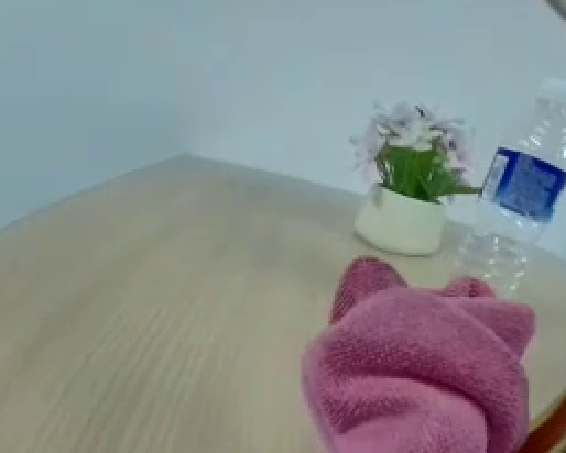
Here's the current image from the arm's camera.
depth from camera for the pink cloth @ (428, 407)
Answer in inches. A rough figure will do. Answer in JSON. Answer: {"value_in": 3}
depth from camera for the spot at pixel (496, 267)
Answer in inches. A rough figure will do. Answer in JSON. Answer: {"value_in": 9}
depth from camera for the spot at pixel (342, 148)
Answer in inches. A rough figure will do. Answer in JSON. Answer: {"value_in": 30}
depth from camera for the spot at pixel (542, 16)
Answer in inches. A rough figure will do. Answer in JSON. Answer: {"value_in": 24}
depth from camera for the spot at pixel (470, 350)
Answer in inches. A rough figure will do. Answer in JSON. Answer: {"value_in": 3}
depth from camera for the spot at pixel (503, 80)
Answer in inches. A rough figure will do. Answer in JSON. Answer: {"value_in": 26}
